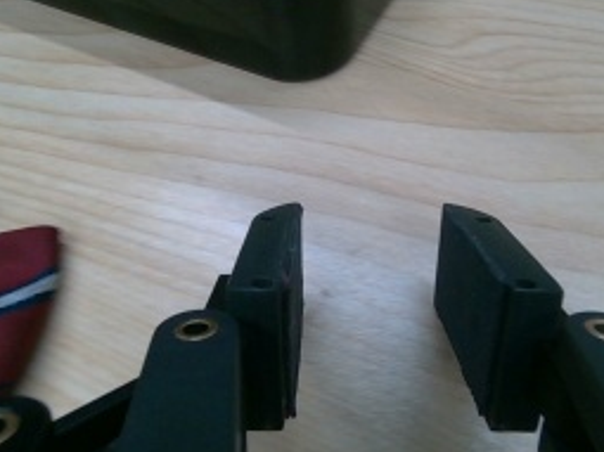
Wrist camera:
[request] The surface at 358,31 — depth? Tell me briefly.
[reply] The surface at 358,31 sits 14.5 cm from the camera.
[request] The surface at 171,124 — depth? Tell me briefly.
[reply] The surface at 171,124 sits 14.5 cm from the camera.
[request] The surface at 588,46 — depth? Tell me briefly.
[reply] The surface at 588,46 sits 14.8 cm from the camera.
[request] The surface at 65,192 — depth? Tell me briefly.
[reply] The surface at 65,192 sits 13.6 cm from the camera.
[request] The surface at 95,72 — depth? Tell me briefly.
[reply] The surface at 95,72 sits 15.9 cm from the camera.
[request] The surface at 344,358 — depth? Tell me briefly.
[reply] The surface at 344,358 sits 10.8 cm from the camera.
